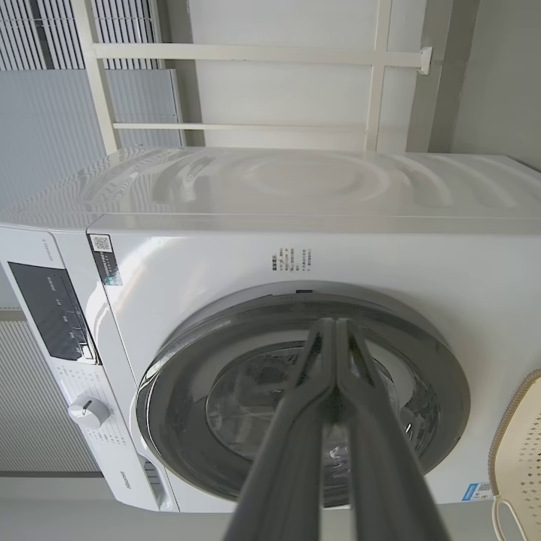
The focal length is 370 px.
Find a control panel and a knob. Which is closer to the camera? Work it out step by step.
Control panel: pixel (50, 307), depth ≈ 44.1 cm
Knob: pixel (90, 411), depth ≈ 51.2 cm
Comparison: 44.1 < 51.2
Closer: control panel
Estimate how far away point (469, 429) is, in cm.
58.9
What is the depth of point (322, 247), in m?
0.41
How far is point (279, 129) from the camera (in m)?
1.11
